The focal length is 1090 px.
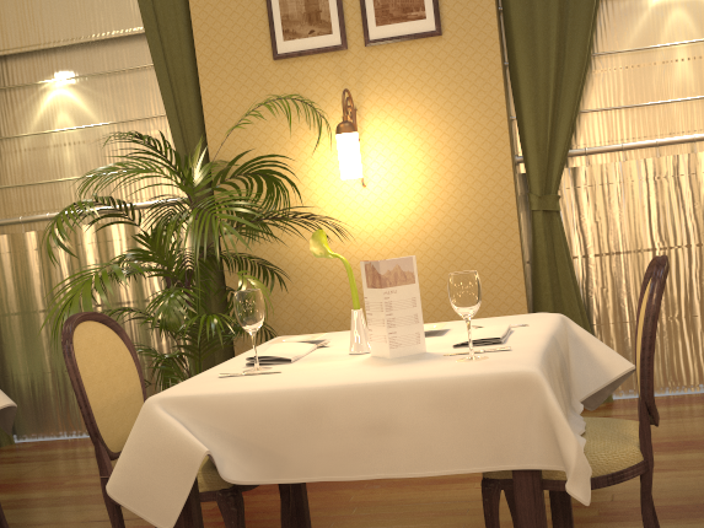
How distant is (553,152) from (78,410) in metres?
3.20

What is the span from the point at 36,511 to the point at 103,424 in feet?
5.88

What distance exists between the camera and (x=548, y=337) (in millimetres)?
3118

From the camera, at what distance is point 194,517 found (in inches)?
113

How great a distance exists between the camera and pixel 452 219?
576 cm

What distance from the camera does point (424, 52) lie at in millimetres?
5726

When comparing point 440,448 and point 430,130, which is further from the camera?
point 430,130

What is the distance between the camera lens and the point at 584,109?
5.78 metres

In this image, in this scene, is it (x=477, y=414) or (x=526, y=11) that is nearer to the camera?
(x=477, y=414)

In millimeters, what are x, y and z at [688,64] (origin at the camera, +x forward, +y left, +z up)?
(5634, -1746, 1034)

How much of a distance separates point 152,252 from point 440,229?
1511 millimetres

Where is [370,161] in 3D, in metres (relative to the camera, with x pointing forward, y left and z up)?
(5.84, -0.10, 0.55)

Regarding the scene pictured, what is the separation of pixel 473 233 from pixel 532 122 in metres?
0.65

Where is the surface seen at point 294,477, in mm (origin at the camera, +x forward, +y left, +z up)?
(2731, 145, -537)

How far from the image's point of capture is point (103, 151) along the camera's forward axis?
645cm

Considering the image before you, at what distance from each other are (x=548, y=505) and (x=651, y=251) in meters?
2.14

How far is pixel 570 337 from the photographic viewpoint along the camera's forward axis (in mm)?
3528

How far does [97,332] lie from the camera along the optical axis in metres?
3.48

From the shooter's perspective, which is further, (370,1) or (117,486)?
(370,1)

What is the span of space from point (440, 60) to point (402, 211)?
81 centimetres

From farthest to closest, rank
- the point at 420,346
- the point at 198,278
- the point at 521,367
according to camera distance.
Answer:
the point at 198,278
the point at 420,346
the point at 521,367

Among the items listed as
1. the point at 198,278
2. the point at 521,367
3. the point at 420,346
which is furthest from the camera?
the point at 198,278

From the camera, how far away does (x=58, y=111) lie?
650cm
